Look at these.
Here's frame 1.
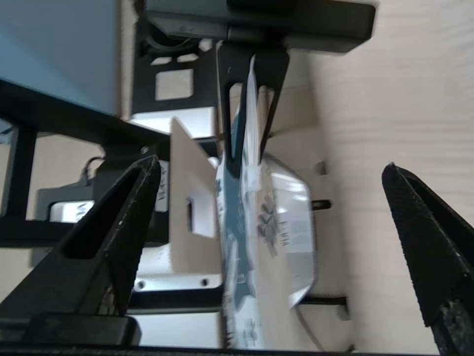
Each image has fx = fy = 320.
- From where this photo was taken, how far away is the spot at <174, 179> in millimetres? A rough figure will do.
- The z-distance from the camera to the spot at <174, 179> is 277 mm.
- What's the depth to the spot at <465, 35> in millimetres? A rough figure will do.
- The spot at <465, 35> sits 328 mm from the camera.
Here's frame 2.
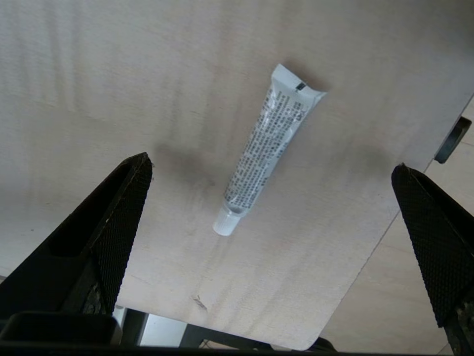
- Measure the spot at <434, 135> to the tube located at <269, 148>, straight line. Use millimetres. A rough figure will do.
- Measured in 3D, the distance from the spot at <434, 135> to the tube located at <269, 148> is 61 mm.
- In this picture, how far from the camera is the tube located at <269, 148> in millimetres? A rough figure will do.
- In camera coordinates, the tube located at <269, 148> has a depth of 119 mm.
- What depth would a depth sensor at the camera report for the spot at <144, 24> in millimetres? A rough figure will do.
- Looking through the camera, the spot at <144, 24> is about 102 mm away.
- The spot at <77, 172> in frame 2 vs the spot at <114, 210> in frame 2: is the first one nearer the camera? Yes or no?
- No
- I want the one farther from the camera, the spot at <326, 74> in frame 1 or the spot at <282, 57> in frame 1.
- Seen from the camera, of the spot at <326, 74> in frame 1 and the spot at <282, 57> in frame 1 the further one is the spot at <326, 74> in frame 1.
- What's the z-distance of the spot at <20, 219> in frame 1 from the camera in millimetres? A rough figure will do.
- The distance from the camera to the spot at <20, 219> in frame 1 is 205 mm.
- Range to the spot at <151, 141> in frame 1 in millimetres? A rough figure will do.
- Relative to the camera, the spot at <151, 141> in frame 1 sits at a depth of 264 mm.
